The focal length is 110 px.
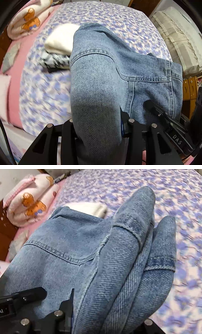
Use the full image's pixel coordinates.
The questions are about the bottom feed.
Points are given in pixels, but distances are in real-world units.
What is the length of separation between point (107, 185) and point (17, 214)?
975 mm

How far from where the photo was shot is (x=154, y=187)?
1.749 feet

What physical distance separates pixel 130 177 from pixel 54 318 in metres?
0.908

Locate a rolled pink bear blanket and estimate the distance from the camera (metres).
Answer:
(28,200), 0.795 metres

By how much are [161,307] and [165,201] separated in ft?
1.571

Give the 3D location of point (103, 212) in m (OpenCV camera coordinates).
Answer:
(0.015, -0.213, 0.571)

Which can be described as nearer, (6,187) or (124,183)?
(124,183)

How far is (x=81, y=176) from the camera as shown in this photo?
3.571 ft

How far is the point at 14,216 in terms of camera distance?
3.010ft

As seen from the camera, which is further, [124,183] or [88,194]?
[88,194]

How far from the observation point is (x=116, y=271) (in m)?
0.062

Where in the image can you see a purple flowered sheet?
(193,214)

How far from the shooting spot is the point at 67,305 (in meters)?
0.083

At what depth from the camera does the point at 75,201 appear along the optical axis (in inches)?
31.52

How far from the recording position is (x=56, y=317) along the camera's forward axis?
6.6 cm

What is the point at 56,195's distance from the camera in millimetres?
1118

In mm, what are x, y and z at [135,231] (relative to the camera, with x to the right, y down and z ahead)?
(22, -13, 65)

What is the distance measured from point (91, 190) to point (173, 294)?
85.6cm

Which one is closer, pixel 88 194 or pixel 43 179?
pixel 88 194
